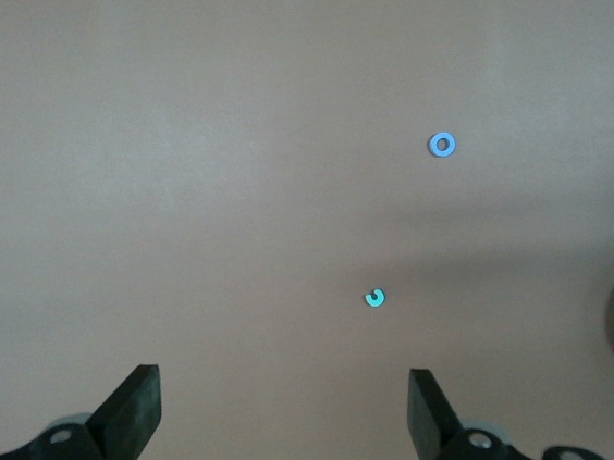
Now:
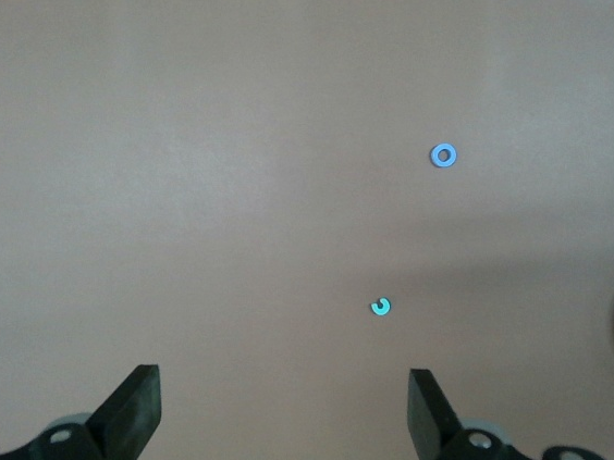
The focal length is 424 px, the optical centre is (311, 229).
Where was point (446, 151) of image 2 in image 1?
[445, 140]
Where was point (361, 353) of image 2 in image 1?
[354, 345]
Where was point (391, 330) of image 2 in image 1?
[385, 321]
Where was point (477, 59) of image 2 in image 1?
[478, 45]
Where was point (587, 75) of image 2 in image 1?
[589, 65]
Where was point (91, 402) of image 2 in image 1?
[76, 393]
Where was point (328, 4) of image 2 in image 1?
out of view
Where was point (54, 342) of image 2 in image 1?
[37, 331]
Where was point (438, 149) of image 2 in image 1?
[436, 138]
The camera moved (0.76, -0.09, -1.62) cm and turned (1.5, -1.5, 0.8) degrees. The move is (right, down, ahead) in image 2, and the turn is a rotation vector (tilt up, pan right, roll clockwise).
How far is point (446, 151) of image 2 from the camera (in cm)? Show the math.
Same point in image 1: (445, 140)
Lens distortion: small
Corrected for the turn = (445, 140) rotated by (-1.5, 1.5, -0.8) degrees = (455, 149)
Shift in x = 455 - 446 = 9 px, too small to triangulate
Depth ~ 59.8 cm
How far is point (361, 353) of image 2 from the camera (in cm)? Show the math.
Same point in image 1: (354, 345)
Lens distortion: small
Corrected for the turn = (354, 345) rotated by (-1.5, 1.5, -0.8) degrees = (367, 357)
Shift in x = 367 - 361 = 6 px, too small to triangulate
Depth ~ 62.6 cm
